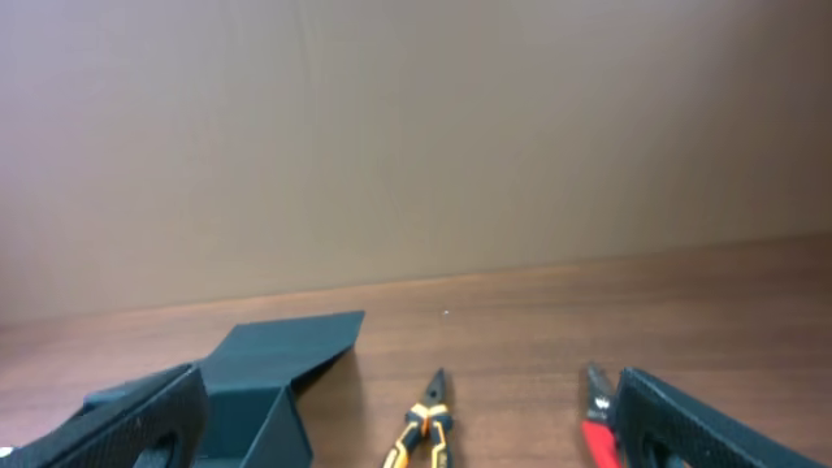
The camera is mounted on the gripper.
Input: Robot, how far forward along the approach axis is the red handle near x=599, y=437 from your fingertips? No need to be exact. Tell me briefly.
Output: Looks like 16 centimetres.
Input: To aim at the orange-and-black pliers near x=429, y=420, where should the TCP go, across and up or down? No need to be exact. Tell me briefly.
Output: About 1 centimetre to the right and 23 centimetres down.
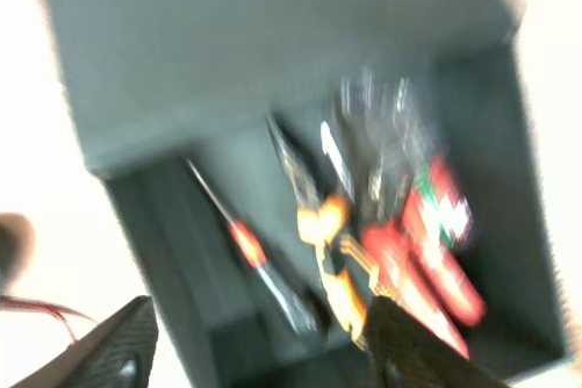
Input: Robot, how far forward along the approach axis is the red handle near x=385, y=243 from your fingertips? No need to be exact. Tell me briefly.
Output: Looks like 11 centimetres.
